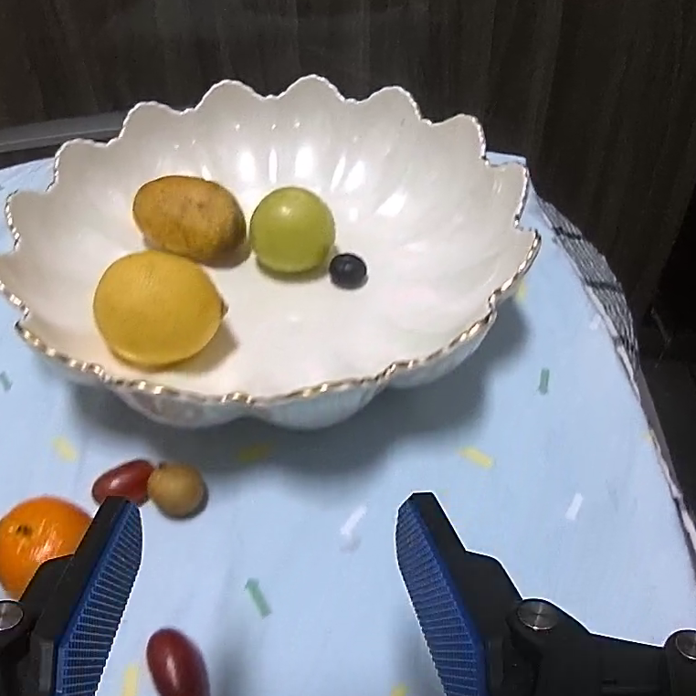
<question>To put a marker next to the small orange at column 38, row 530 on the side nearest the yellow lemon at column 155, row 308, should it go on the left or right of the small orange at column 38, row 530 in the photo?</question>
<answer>Right.</answer>
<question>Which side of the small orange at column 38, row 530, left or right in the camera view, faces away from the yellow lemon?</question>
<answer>Left.</answer>
